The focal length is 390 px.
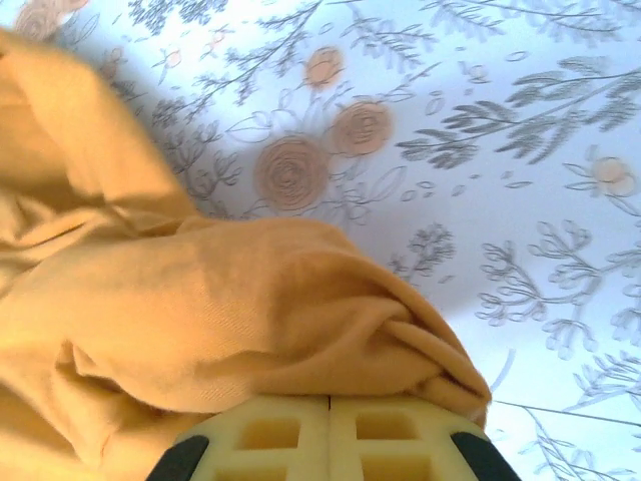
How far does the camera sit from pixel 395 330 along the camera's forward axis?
0.281ft

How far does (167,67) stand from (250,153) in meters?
0.079

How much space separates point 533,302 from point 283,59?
0.542 ft

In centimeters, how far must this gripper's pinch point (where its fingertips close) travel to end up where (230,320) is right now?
2.9

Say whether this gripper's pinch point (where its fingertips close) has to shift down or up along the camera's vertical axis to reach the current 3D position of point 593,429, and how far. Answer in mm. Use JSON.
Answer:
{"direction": "down", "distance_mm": 36}

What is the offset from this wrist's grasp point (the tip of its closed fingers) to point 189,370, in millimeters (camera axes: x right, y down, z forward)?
(-36, -2, 7)

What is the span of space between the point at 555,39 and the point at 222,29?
16.6cm

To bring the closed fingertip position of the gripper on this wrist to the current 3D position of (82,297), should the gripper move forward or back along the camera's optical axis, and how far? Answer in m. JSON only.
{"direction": "forward", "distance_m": 0.036}

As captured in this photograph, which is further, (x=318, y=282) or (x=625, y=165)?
(x=625, y=165)

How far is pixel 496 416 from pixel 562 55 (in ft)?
0.498

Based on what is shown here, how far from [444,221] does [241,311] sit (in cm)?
10.8

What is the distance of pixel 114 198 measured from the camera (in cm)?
18.3

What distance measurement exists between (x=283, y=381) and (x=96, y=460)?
0.107 meters

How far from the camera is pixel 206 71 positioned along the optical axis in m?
0.216

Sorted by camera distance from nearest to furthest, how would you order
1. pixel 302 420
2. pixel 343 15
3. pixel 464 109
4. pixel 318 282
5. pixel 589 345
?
1. pixel 302 420
2. pixel 318 282
3. pixel 589 345
4. pixel 464 109
5. pixel 343 15

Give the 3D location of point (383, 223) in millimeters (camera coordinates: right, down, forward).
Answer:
(27, -7, 179)

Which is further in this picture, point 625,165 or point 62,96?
point 62,96

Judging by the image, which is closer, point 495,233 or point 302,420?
point 302,420

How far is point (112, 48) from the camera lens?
9.41 inches

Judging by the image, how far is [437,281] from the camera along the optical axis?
169 mm

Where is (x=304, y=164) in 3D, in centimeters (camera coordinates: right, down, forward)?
(-0.9, -3.7, 19.3)

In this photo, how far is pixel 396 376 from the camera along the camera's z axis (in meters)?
0.080

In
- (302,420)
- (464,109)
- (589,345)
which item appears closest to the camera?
(302,420)

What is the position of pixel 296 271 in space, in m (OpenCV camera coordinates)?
(-0.006, 0.007, 0.094)

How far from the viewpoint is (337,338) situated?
88mm

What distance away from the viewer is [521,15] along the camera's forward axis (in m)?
0.169

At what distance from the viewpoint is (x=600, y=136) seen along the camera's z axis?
0.510 feet
